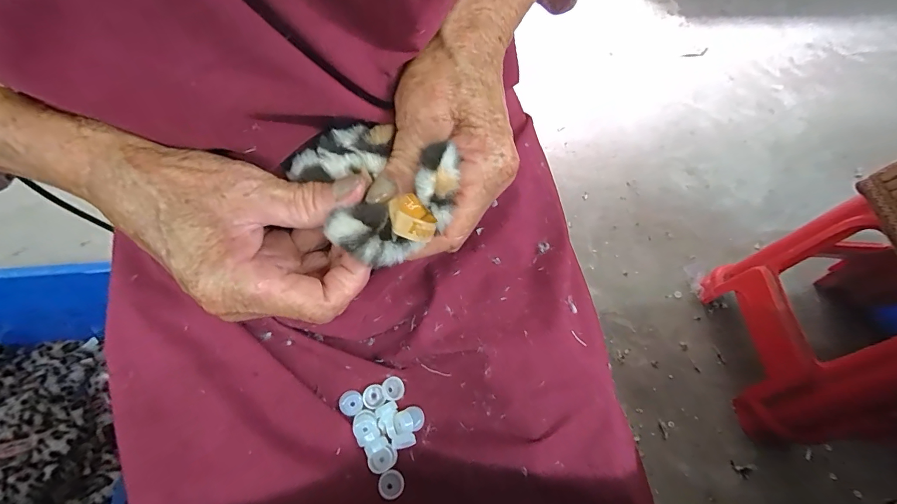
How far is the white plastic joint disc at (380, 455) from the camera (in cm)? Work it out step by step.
Endpoints: (373, 440), (388, 470)
Actual span ≈ 2.3 cm
Apparent span = √((388 − 373)² + (470 − 440)²) = 34 px
Focal length ≈ 390 px
Distance = focal length × actual span ÷ apparent span = 390 × 2.3 ÷ 34 = 26.4 cm
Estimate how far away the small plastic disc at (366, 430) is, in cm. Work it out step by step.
Endpoints: (359, 412), (372, 441)
Actual span ≈ 2.3 cm
Apparent span = √((372 − 359)² + (441 − 412)²) = 32 px
Distance = focal length × actual span ÷ apparent span = 390 × 2.3 ÷ 32 = 28.0 cm
